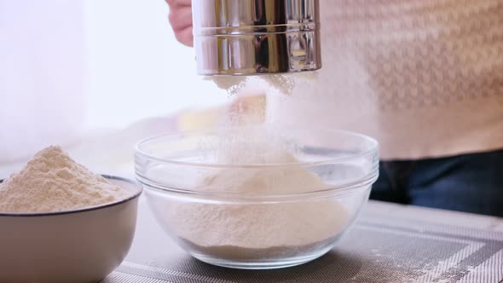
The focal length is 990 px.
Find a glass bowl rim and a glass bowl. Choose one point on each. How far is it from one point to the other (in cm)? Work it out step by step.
Glass bowl rim: at (252, 165), depth ≈ 77.9 cm
Glass bowl: at (268, 195), depth ≈ 78.9 cm
Offset across the image ≈ 2.7 cm
Depth offset = 78.9 - 77.9 = 1.0 cm
Distance = √(offset across the image² + depth offset²) = √(2.7² + 1.0²) = 2.9 cm
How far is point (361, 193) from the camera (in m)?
0.830
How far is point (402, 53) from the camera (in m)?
1.026
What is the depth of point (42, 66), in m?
1.087
